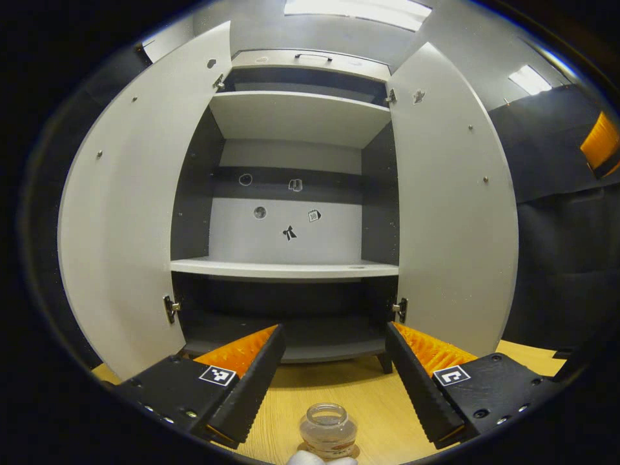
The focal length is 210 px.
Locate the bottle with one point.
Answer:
[329,431]

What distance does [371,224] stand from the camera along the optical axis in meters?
0.556

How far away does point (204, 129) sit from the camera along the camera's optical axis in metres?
0.399

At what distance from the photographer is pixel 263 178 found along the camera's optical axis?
0.604 m

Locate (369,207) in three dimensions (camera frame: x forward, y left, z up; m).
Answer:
(0.571, -0.167, 0.081)

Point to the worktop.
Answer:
(371, 406)

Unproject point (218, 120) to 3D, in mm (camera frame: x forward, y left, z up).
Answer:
(460, 269, 349)

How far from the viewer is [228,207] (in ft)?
1.917

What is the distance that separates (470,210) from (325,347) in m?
0.405

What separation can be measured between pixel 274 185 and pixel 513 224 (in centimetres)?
58.8

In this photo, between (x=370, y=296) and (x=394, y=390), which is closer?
(x=394, y=390)

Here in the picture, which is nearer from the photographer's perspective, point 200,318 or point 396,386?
point 396,386

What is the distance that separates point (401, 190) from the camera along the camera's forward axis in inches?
15.55

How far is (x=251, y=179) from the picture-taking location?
598 millimetres

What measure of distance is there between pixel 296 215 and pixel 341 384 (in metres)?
0.543

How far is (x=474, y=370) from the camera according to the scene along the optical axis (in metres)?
0.049

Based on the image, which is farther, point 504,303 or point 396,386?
point 396,386

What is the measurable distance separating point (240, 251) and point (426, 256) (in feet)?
1.595

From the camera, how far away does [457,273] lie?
23.5 cm
